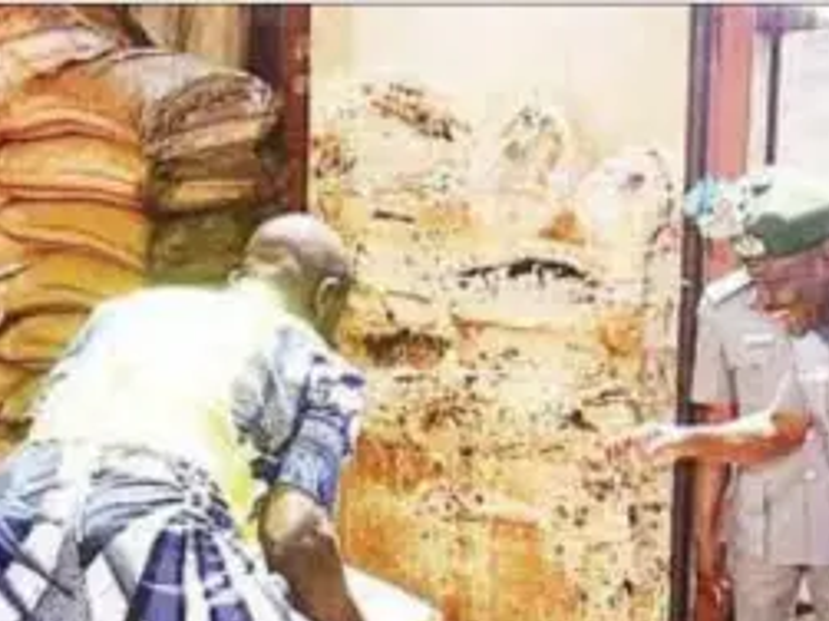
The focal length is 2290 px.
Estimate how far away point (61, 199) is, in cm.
468.8
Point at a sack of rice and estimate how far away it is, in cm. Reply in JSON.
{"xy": [173, 100], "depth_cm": 465.8}
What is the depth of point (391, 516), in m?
4.739
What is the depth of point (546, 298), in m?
4.622
